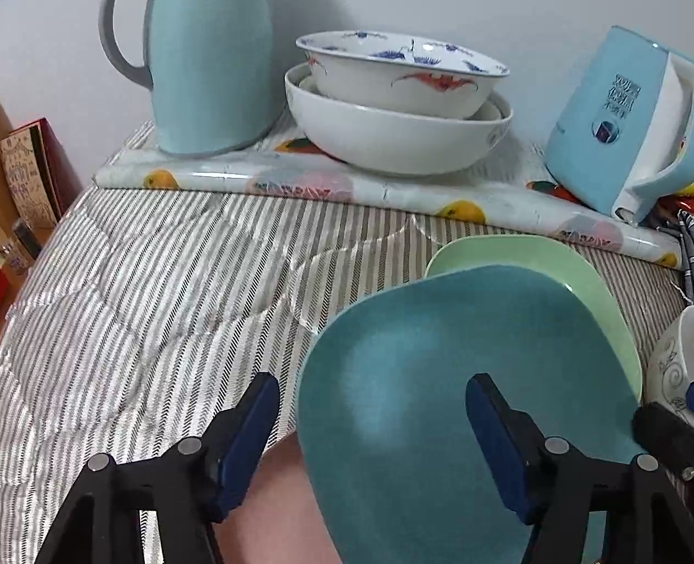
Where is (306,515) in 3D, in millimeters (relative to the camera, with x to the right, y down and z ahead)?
(-20, 105, 125)

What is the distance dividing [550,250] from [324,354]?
17.8cm

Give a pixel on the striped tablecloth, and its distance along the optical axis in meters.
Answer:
(159, 306), 0.195 meters

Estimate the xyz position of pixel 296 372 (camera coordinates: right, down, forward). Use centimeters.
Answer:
(-2.8, 4.8, 17.7)

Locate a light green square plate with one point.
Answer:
(532,262)

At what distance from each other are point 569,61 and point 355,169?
31.2cm

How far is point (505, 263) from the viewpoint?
209 mm

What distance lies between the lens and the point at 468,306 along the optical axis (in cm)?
14.3

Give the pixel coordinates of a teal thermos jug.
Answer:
(208, 31)

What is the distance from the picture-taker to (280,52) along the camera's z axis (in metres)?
0.321

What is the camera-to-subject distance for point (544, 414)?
13.2 cm

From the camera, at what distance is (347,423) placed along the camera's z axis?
0.122 meters

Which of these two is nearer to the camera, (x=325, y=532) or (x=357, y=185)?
(x=325, y=532)

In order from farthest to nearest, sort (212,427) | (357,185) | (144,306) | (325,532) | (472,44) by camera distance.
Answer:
(472,44) → (357,185) → (144,306) → (325,532) → (212,427)

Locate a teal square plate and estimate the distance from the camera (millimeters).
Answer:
[450, 405], 133 millimeters

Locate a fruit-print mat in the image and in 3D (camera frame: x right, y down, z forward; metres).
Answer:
(323, 185), at (-0.017, -0.070, 0.240)

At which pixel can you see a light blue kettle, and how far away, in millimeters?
[631,124], 199 millimeters

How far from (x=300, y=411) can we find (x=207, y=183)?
206 mm

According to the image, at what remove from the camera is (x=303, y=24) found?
294mm

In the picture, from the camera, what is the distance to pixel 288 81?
236 mm

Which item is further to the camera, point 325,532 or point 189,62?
point 189,62

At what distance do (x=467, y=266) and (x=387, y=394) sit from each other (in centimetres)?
10.7

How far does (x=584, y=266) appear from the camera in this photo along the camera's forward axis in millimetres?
197
